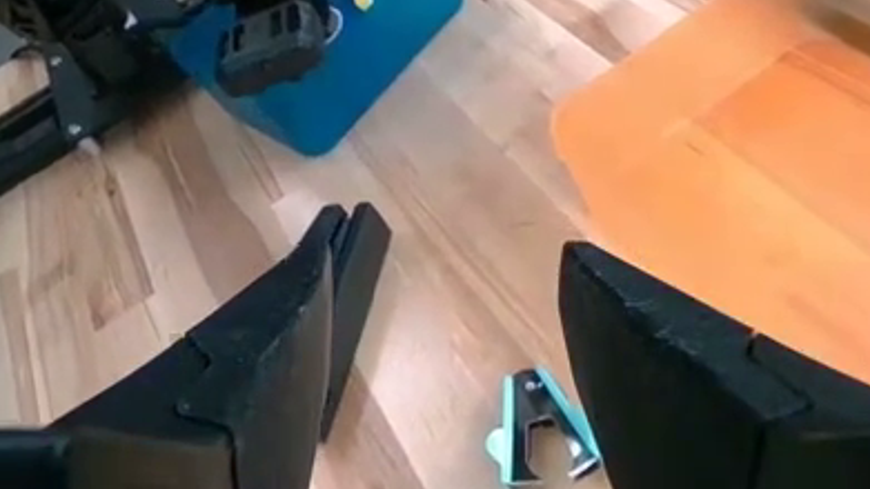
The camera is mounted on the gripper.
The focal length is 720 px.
how far the black stapler @ (357, 292) from gripper fingers
Measure in centimeters. Format: JSON
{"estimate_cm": 27.8}

The teal clip @ (548, 427) is how far from the camera? Measure in centimeters. Format: JSON
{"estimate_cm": 31.6}

In a straight line, how far is the orange tray @ (819, 127) from the fingertips? Measure in centimeters. Format: JSON
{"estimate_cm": 33.3}

distance left right from fingers to the teal clip @ (548, 427)? Measure in centimeters. Format: JSON Count left as positive.
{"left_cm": -6.0}

The teal clip @ (548, 427) - up or down from the gripper axis in the wrist image? Format: JSON
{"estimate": "down"}

